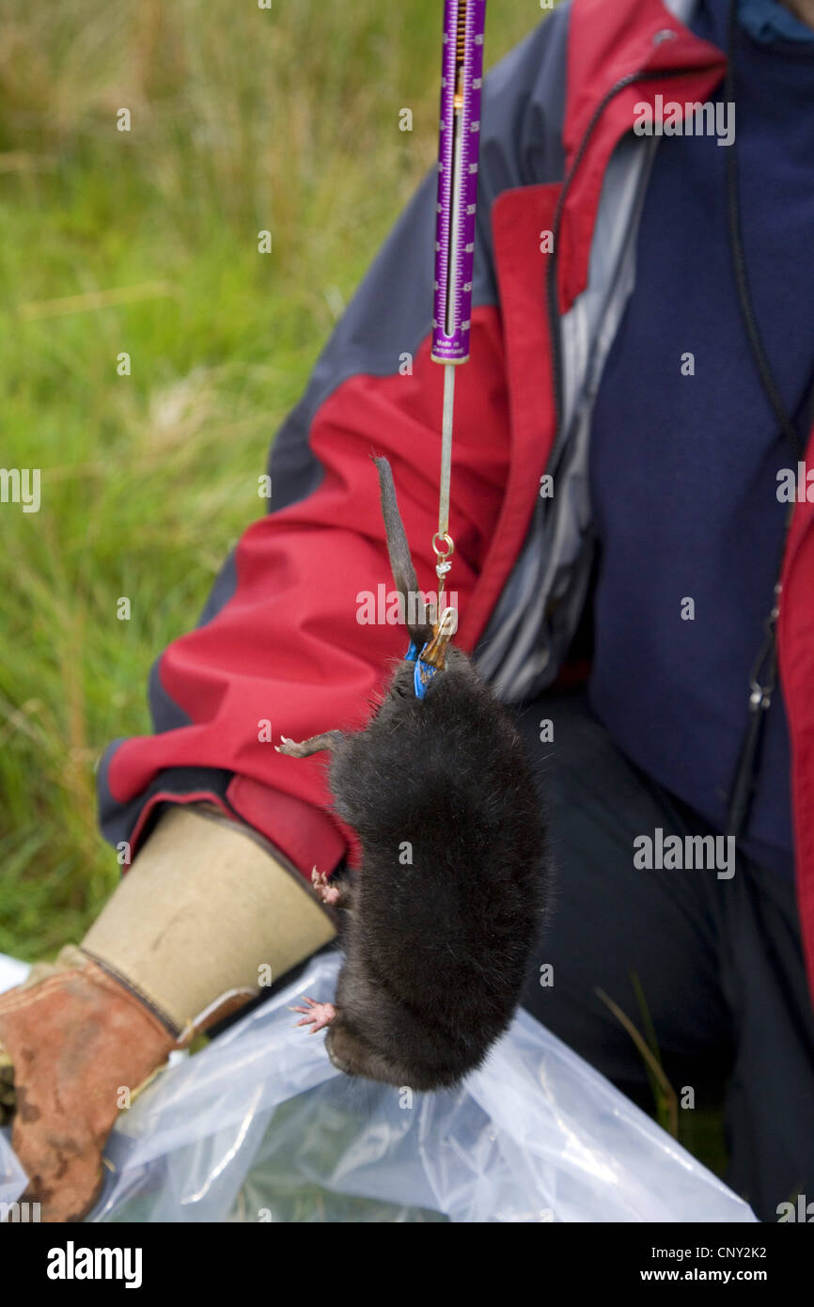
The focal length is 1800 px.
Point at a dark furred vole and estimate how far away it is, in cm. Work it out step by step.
Position in the image: (431, 867)
Endpoints: (384, 459), (426, 1086)
Size in pixels = √((426 - 384)² + (1086 - 459)²) = 628 px
True size ≈ 24.5 cm
Distance = focal length · true size / size in pixels = 1800 · 24.5 / 628 = 70.2 cm
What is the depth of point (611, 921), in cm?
103.3
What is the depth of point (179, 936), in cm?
88.6
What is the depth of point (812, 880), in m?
0.89
